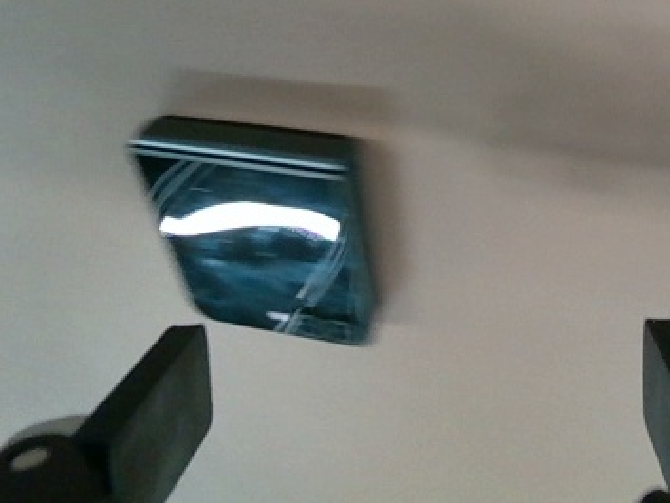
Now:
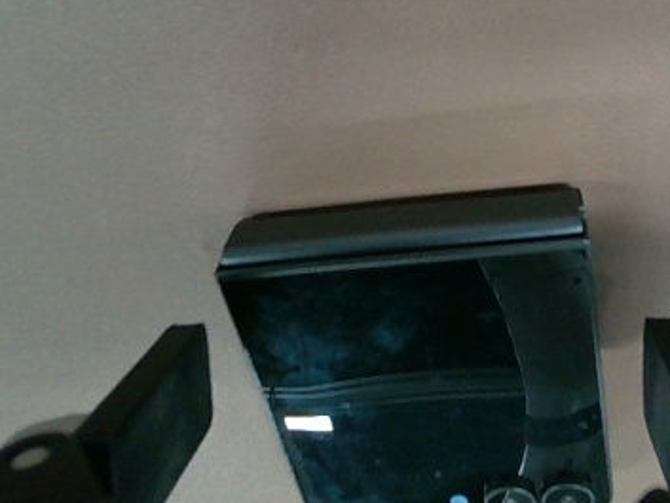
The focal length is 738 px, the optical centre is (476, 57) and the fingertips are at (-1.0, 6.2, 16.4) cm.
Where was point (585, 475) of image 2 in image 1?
[355, 319]
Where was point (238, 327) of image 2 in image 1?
[141, 184]
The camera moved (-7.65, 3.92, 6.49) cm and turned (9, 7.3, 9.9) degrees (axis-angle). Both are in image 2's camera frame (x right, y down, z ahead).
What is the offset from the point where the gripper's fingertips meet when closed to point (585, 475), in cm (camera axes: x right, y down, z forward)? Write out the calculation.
Same point in image 1: (355, 319)
Lens distortion: small
Without the rotation = (355, 319) rotated by (-9, -7.3, -9.9) degrees = (306, 495)
Shift in x = 306 − 585 = -279 px
Pixels from centre = 306 − 476 = -170 px
Depth = (focal length × move right − pixels from centre × move ahead) / shift = (738 × (-7.65) − (-170) × 6.49) / (-279) = (-5645.7 − (-1103.3)) / (-279) = -4542.4 / (-279) = 16.3 cm
Right of the camera = (x − centre x) × depth / focal length = (585 − 476) × 16.3 / 738 = 2.4 cm
Down from the camera = (y − centre y) × depth / focal length = (475 − 57) × 16.3 / 738 = 9.2 cm
From the fingertips = (right, down, depth) − fingertips = (2.4, 9.2, 16.3) − (-1.0, 6.2, 16.4) = (3.4, 3.0, -0.1) cm
Between the fingers? no
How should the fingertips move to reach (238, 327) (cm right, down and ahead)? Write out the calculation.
Same point in image 1: (141, 184)
Lens distortion: small
Without the rotation = (141, 184) rotated by (-9, -7.3, -9.9) degrees = (42, 394)
Shift in x = 42 − 238 = -196 px
Pixels from centre = 42 − 476 = -434 px
Depth = (focal length × move right − pixels from centre × move ahead) / shift = (738 × (-7.65) − (-434) × 6.49) / (-196) = (-5645.7 − (-2816.66)) / (-196) = -2829.04 / (-196) = 14.4 cm
Right of the camera = (x − centre x) × depth / focal length = (238 − 476) × 14.4 / 738 = -4.6 cm
Down from the camera = (y − centre y) × depth / focal length = (327 − 57) × 14.4 / 738 = 5.3 cm
From the fingertips = (right, down, depth) − fingertips = (-4.6, 5.3, 14.4) − (-1.0, 6.2, 16.4) = (-3.6, -0.9, -2.0) cm
Between the fingers? maybe
